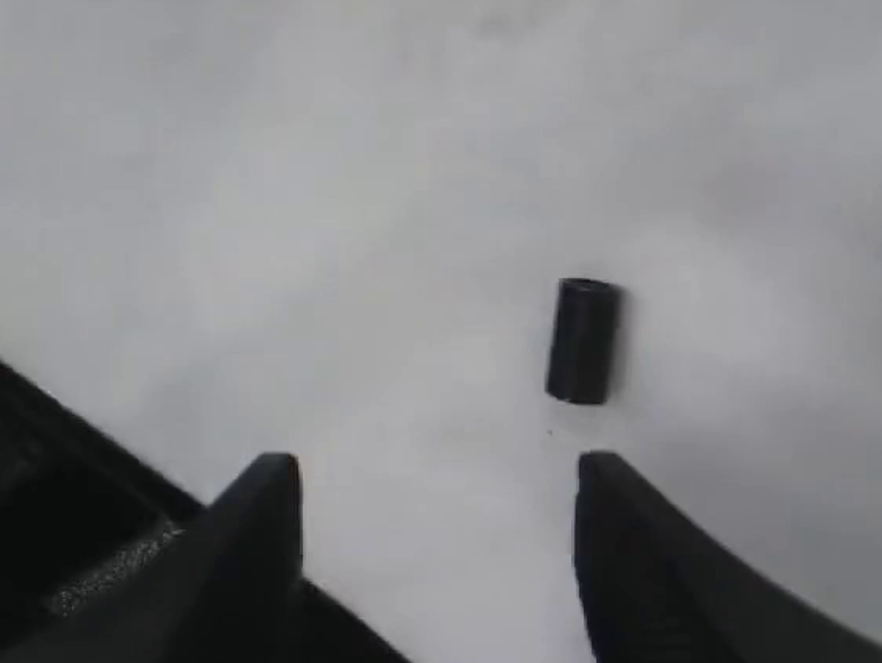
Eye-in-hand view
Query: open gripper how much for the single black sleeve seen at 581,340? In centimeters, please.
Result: About 2.2 centimeters.
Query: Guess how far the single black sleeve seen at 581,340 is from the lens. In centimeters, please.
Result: About 22.3 centimeters.
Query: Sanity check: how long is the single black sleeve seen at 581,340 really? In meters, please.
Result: About 0.037 meters.
